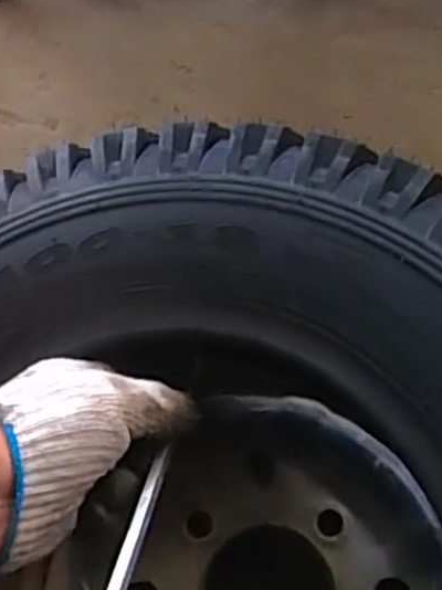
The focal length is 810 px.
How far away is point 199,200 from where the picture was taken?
42.6 cm

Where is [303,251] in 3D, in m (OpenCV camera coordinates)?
(0.041, -0.022, 0.403)

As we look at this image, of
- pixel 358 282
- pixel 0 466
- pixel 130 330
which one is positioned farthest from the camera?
pixel 130 330

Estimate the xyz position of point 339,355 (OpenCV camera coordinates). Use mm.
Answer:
(58, 29, 401)

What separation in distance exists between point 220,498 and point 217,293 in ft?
0.495

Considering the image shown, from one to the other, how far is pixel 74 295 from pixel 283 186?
0.412 feet

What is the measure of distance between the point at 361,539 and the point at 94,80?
54.4 cm

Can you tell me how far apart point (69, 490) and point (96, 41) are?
1.996 ft

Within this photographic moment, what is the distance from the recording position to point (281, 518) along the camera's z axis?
1.653ft

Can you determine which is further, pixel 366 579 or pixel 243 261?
pixel 366 579

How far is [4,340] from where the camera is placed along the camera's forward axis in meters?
0.441

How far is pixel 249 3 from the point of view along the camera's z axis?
2.937ft

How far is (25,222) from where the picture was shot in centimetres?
45.1

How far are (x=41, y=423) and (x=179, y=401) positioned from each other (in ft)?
0.292

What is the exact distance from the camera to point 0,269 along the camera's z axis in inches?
17.61

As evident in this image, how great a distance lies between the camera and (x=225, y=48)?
33.98 inches

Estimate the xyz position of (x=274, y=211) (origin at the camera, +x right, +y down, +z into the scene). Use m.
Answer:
(0.027, -0.043, 0.413)

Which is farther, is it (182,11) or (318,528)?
(182,11)

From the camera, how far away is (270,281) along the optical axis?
16.15 inches

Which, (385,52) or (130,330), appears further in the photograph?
(385,52)

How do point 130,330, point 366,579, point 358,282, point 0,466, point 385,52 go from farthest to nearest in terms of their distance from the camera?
point 385,52 → point 366,579 → point 130,330 → point 358,282 → point 0,466

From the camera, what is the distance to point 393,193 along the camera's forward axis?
15.92 inches

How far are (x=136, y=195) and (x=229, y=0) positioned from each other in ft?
1.762
